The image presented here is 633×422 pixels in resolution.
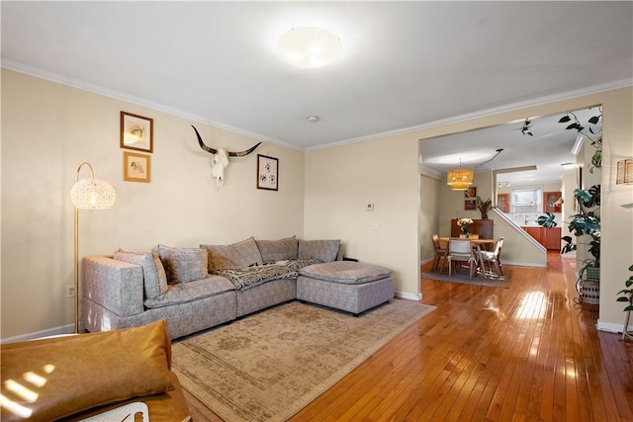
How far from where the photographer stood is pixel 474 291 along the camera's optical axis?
4.78 metres

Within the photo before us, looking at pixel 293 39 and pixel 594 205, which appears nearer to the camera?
pixel 293 39

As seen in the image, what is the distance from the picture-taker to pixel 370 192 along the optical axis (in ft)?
16.0

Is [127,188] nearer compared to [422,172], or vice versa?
[127,188]

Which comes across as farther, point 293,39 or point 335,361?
point 335,361

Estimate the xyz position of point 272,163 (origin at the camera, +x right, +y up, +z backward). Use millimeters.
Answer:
(-795, 857, -5109)

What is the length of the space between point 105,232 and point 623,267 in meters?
5.65

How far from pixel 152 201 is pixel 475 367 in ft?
12.6

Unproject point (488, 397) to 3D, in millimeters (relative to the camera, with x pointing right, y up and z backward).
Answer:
(1181, -1287, -1947)

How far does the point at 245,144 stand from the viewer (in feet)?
15.4

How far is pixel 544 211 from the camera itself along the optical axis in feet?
34.3

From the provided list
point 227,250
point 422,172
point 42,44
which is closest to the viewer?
point 42,44

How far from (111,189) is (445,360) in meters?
3.50

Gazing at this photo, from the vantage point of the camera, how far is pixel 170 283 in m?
3.17

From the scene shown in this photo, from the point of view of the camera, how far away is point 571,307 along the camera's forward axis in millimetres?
3865

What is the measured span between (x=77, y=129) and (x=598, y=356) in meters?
5.49

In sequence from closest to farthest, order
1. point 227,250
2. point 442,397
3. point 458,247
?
point 442,397 < point 227,250 < point 458,247

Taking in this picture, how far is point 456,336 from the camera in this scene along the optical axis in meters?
2.96

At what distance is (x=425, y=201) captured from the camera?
7629 millimetres

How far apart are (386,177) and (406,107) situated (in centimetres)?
132

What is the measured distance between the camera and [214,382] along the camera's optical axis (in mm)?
2117

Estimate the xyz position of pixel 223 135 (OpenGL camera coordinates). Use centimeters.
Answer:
(-144, 116, -435)

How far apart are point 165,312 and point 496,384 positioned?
2.87 metres
